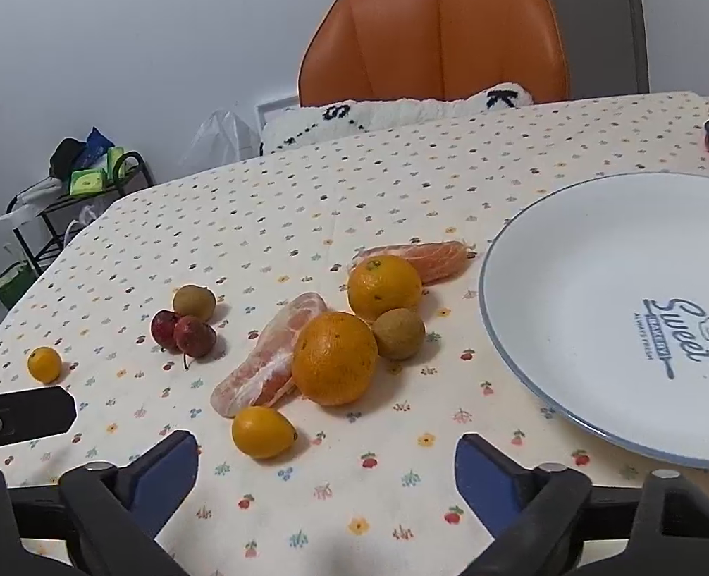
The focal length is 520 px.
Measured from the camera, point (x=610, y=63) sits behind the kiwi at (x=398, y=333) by 130.0 cm.
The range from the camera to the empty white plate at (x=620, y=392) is 20.4 cm.
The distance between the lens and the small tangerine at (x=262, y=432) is 22.3 cm.
